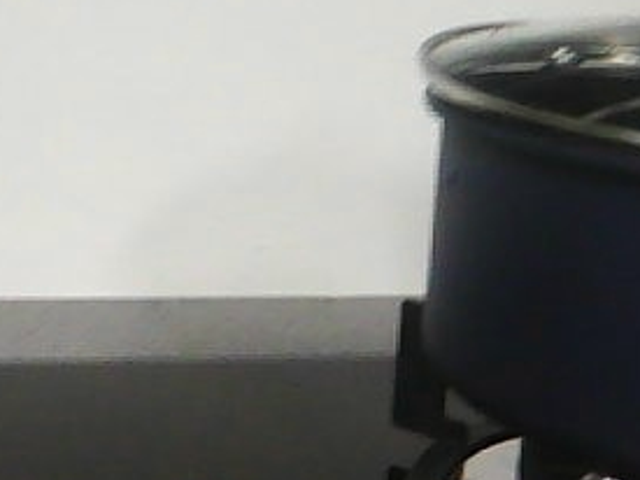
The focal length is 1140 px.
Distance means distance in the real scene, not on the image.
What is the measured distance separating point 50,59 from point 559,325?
1.078 feet

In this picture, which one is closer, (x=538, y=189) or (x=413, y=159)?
(x=538, y=189)

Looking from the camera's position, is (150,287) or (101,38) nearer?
(101,38)

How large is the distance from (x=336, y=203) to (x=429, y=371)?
200mm

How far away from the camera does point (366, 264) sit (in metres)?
0.607

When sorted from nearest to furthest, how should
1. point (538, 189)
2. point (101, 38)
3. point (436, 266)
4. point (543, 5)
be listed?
point (538, 189)
point (436, 266)
point (101, 38)
point (543, 5)

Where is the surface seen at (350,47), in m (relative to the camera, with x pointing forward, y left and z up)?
(0.568, -0.015, 0.094)

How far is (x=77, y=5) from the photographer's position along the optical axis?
53.4 cm

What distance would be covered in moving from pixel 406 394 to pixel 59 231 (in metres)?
0.226

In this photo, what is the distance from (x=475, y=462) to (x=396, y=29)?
243 millimetres

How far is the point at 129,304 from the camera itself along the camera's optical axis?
1.889 feet

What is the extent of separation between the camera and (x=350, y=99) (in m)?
0.577

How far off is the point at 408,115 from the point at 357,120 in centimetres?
2.6

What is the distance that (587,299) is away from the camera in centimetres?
28.3

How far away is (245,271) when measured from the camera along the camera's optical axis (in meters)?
0.594

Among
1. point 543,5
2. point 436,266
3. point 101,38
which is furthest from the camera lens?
point 543,5

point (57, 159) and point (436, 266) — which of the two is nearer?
point (436, 266)

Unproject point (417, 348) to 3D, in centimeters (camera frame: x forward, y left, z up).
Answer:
(40.6, -3.4, -3.8)

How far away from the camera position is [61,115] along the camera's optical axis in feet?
1.797

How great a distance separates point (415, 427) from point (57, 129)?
0.788 feet

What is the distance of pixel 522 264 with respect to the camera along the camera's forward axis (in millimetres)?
296

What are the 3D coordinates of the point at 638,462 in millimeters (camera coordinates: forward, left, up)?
(284, -77, -54)

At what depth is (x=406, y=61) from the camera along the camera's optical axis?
0.577 meters
